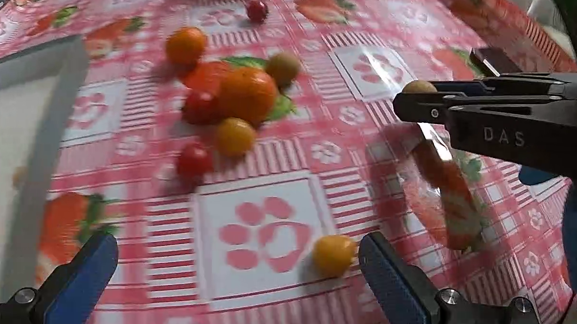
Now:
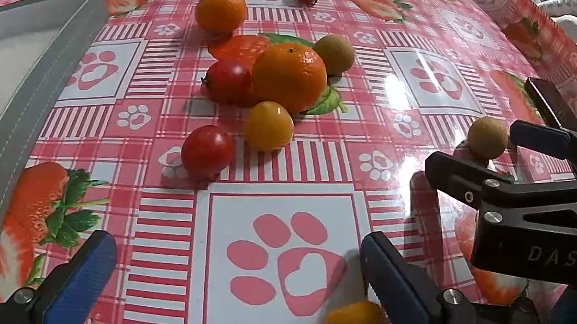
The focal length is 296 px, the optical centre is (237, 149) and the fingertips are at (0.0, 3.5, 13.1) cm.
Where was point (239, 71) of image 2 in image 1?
[207, 97]
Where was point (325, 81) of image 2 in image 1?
[276, 93]
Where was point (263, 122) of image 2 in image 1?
[229, 135]
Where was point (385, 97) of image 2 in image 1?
[331, 95]
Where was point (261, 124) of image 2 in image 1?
[229, 137]
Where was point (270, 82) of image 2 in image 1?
[232, 103]
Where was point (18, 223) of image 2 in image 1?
[52, 244]
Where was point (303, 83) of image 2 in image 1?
[257, 100]
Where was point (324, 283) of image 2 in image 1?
[295, 246]
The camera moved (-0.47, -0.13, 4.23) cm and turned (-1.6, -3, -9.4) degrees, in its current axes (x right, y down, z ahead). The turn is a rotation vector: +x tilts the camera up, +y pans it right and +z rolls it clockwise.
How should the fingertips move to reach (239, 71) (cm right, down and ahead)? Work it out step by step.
In image 1: (207, 97)
Lens distortion: small
Corrected for the turn = (207, 97) rotated by (1.6, 3, 9.4) degrees = (232, 86)
Shift in y = 86 − 71 = 15 px
Pixels from centre = 86 − 149 = -63 px
Depth = (focal length × move down − pixels from centre × move ahead) ÷ shift = (296 × (-0.13) − (-63) × 4.23) ÷ 15 = (-38.48 − (-266.49)) ÷ 15 = 228.01 ÷ 15 = 15.2 cm
Right of the camera = (x − centre x) × depth ÷ focal length = (239 − 237) × 15.2 ÷ 296 = 0.1 cm
Down from the camera = (y − centre y) × depth ÷ focal length = (71 − 149) × 15.2 ÷ 296 = -4.0 cm
From the fingertips = (right, down, depth) − fingertips = (0.1, -4.0, 15.2) − (0.0, 3.5, 13.1) = (0.1, -7.5, 2.1) cm
Would the fingertips close on that exact spot? no
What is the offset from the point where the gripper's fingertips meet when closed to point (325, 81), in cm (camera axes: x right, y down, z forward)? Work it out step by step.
In image 1: (276, 93)
Lens distortion: too large to triangulate
Depth ≈ 14.6 cm
Right of the camera ≈ 4.5 cm
Down from the camera ≈ -3.5 cm
From the fingertips = (right, down, depth) − fingertips = (4.5, -3.5, 14.6) − (0.0, 3.5, 13.1) = (4.5, -7.0, 1.5) cm
Would the fingertips close on that exact spot? no
